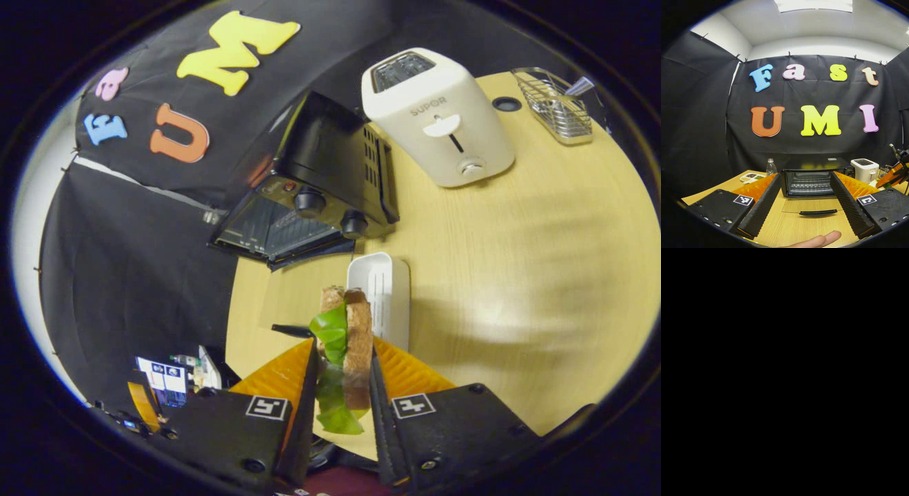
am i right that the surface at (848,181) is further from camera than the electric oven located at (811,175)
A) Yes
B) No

B)

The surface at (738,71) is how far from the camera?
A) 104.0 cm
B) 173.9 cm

A)

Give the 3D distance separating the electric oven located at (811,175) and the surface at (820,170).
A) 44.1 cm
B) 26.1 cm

B)

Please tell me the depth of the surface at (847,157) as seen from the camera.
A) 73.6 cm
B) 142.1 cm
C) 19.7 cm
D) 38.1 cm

A)

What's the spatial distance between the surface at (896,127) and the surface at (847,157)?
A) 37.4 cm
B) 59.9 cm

B)

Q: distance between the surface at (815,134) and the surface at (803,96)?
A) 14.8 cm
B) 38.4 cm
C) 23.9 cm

B)

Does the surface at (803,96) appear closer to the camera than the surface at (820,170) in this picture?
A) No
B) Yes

A)

